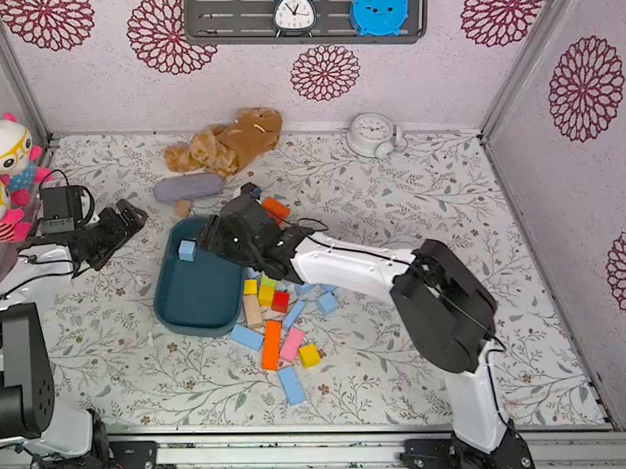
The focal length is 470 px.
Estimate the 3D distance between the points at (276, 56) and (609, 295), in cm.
82.6
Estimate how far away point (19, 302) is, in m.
0.49
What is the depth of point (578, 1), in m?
0.95
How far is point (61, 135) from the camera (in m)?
1.26
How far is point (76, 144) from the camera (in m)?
1.22
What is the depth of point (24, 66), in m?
1.10
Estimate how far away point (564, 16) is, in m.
0.99
